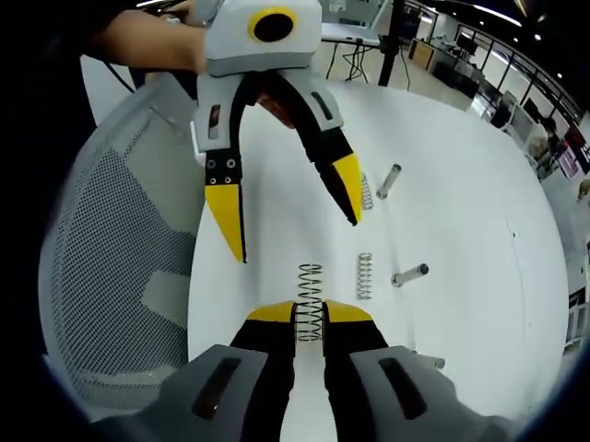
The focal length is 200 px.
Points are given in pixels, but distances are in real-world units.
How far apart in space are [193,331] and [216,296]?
0.053 m

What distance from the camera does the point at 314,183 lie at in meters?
0.264

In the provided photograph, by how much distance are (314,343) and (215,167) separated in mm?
184

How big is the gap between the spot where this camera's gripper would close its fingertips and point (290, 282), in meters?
0.078

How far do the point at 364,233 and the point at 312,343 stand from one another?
14.1 cm

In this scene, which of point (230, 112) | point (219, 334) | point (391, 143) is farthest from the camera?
point (391, 143)

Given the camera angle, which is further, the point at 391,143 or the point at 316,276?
the point at 391,143

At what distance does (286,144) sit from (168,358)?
1.191ft

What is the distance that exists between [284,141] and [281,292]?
23.4 cm

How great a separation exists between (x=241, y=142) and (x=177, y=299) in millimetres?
265

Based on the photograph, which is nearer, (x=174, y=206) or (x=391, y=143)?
(x=174, y=206)

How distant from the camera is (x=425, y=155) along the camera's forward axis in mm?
309

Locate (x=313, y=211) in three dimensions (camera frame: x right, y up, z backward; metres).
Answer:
(0.014, 0.007, -0.244)

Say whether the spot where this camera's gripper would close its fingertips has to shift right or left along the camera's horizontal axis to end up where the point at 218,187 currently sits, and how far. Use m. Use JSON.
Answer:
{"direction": "left", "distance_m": 0.054}

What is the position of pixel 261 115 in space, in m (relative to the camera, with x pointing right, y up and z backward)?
(-0.082, 0.203, -0.347)

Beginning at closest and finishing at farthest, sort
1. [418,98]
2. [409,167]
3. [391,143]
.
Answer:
[409,167]
[391,143]
[418,98]

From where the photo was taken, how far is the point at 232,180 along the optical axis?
110 millimetres

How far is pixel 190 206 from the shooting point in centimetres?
27.2

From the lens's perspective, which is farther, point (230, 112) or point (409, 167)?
point (409, 167)

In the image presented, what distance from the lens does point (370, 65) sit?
244.2 cm

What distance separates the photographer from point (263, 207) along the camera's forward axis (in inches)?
9.63

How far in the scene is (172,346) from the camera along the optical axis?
0.167m

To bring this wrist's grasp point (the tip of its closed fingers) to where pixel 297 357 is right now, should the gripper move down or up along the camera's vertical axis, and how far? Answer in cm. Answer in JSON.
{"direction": "down", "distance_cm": 8.2}

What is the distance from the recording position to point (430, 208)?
25.1cm

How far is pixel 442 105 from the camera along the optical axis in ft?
1.478

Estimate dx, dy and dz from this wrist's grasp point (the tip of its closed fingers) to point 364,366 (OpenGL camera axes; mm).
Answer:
(17, 11, 76)

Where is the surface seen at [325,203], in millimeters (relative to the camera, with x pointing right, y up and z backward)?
(30, 17, -250)
